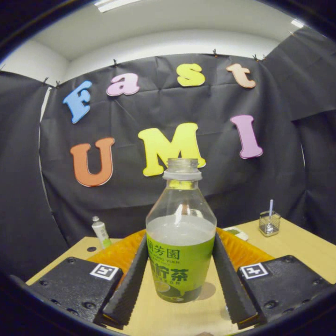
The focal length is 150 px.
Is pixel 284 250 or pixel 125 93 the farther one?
pixel 125 93

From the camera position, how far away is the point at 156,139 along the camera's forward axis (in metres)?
0.827

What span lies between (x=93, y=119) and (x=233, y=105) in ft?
2.952

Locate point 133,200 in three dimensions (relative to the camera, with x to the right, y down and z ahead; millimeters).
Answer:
(-193, 205, 795)

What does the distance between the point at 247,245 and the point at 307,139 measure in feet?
3.545

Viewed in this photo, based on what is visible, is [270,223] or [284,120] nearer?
[270,223]

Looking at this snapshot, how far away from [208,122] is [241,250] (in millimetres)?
834

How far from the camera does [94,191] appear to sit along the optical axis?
0.803 metres

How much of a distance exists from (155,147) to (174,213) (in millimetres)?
730

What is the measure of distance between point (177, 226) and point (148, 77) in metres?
1.074

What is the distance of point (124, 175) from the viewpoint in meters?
0.811

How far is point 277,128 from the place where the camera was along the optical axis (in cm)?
76.8

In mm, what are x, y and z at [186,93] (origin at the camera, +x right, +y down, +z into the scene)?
(107, -535, 827)

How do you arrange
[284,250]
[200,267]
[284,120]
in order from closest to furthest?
[200,267]
[284,250]
[284,120]

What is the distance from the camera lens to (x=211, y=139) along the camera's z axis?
80.2 cm

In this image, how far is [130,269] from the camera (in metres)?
0.077

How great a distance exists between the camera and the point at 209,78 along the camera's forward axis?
824 mm

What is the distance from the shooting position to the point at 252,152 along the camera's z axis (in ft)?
2.547

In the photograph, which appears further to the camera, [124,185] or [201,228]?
[124,185]

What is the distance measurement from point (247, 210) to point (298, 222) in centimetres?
53.9

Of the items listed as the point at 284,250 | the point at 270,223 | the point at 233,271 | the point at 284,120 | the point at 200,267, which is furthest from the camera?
the point at 284,120

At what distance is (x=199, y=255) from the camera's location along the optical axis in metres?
0.102

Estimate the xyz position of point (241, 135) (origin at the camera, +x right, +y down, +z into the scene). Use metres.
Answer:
(0.427, -0.221, 0.784)
